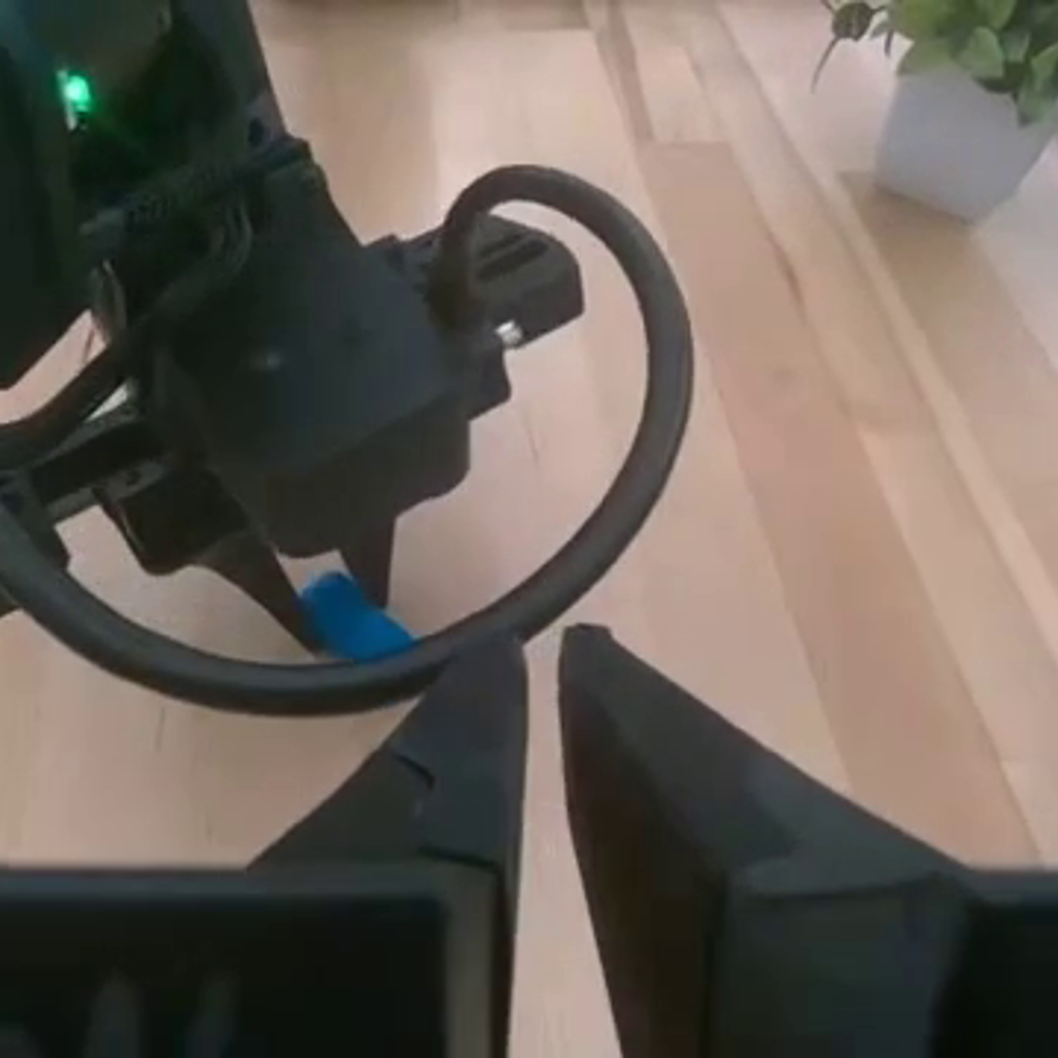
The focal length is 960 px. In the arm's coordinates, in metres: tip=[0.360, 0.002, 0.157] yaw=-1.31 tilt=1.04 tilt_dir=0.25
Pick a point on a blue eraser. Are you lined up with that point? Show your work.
Blue eraser: pixel (360, 633)
Going straight down, the gripper lands at: (478, 1010)
Error right in the image ~ -0.035 m
Error up in the image ~ 0.098 m
Image right, in the arm's axes = (cos(yaw), sin(yaw)) = (cos(-1.31), sin(-1.31)) = (0.258, -0.966)
Image up, in the arm's axes = (-sin(yaw), cos(yaw)) = (0.966, 0.258)
Move = error right * image right + error up * image up = -0.035 * (0.258, -0.966) + 0.098 * (0.966, 0.258) = (0.086, 0.059) m
Goal = tip + move = (0.360, 0.002) + (0.086, 0.059) = (0.446, 0.061) m
Distance to move = sqrt(0.086**2 + 0.059**2) = 0.104 m
Lined up (within 0.02 m)? 0.104 >= 0.02, so no
